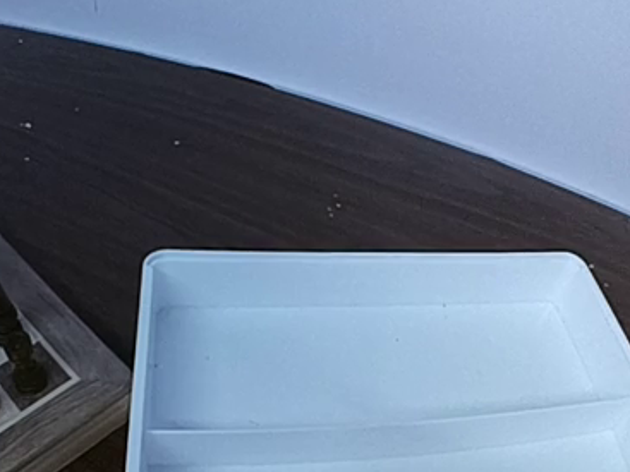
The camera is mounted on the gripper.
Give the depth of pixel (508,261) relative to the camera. 35 centimeters
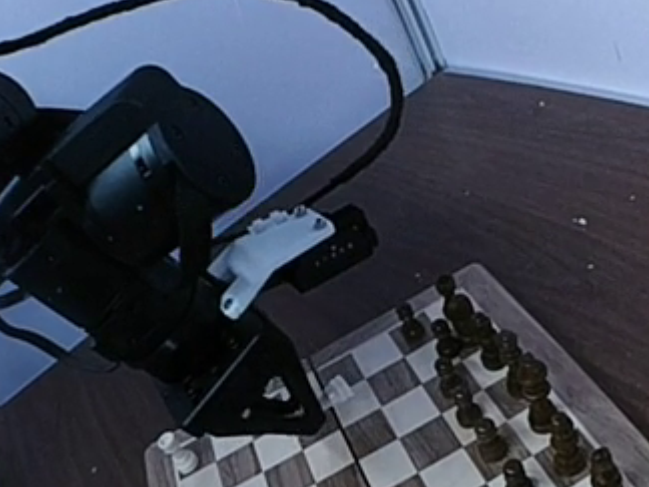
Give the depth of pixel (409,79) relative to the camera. 91 centimeters
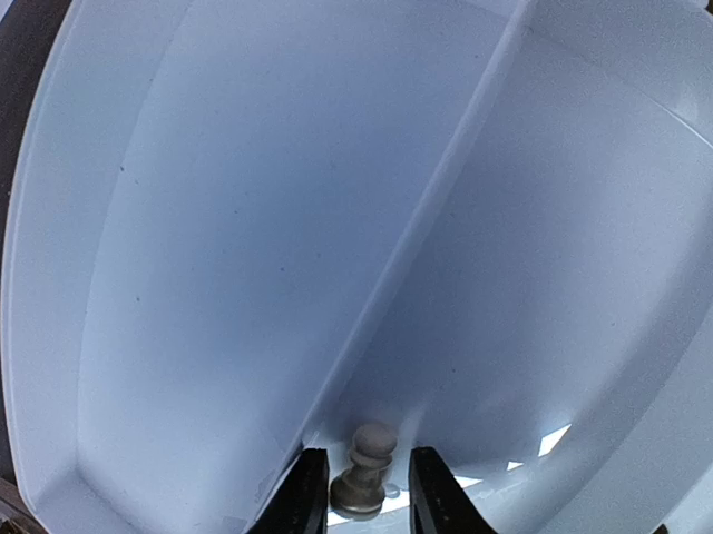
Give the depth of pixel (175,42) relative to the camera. 10 centimeters
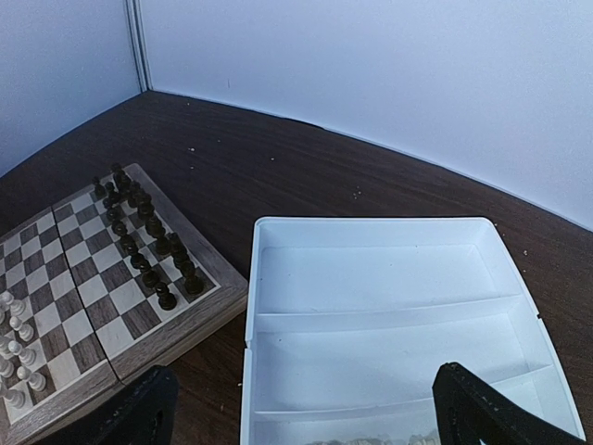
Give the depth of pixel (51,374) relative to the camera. 19 centimeters
